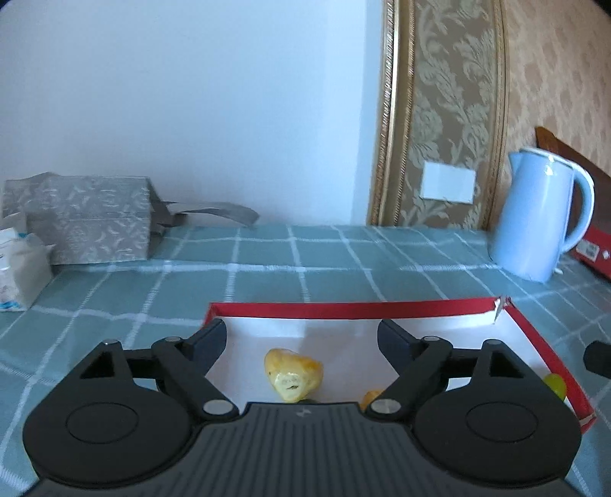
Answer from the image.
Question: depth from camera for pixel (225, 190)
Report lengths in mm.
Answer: It's roughly 639 millimetres from the lens.

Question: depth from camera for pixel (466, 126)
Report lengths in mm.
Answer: It's roughly 581 millimetres from the lens.

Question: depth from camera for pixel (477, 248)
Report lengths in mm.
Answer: It's roughly 506 millimetres from the lens.

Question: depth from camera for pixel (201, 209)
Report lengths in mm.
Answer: It's roughly 506 millimetres from the lens.

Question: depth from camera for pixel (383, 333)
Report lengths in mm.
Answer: It's roughly 127 millimetres from the lens.

